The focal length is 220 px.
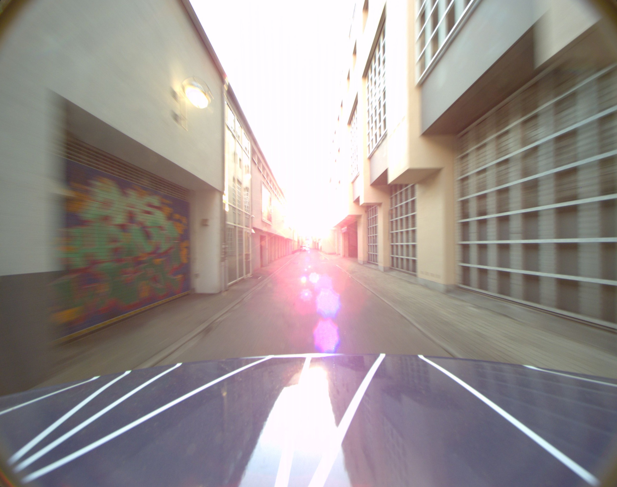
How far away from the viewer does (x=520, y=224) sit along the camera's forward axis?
4305mm

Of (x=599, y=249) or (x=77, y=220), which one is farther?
(x=77, y=220)

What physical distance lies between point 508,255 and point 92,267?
8.22 meters

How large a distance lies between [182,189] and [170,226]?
3.75 feet

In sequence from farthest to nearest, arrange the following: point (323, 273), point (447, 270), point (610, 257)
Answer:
point (323, 273), point (447, 270), point (610, 257)

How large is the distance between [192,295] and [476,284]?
26.6ft

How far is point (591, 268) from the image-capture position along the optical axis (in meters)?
3.20

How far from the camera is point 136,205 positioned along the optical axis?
192 inches

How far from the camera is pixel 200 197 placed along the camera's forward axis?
7.01m

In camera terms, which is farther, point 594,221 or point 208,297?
point 208,297

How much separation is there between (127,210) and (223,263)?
3180 millimetres

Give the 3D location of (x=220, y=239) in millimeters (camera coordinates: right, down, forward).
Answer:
(-2949, -224, 7179)

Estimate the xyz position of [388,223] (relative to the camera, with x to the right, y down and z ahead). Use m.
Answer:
(4.09, -1.17, 11.30)

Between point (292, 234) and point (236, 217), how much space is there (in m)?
29.4

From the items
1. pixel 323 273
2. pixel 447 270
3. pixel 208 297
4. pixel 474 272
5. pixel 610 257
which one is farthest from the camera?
pixel 323 273

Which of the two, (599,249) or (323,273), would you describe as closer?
(599,249)

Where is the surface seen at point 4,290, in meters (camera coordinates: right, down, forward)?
(-3.03, 0.45, 2.15)

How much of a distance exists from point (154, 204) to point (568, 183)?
8.35m

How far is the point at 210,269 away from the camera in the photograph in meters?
6.99

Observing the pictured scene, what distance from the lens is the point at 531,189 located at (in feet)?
13.7

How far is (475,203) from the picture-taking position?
5.48 meters

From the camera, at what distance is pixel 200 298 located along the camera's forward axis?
703 cm

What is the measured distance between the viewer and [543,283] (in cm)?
388
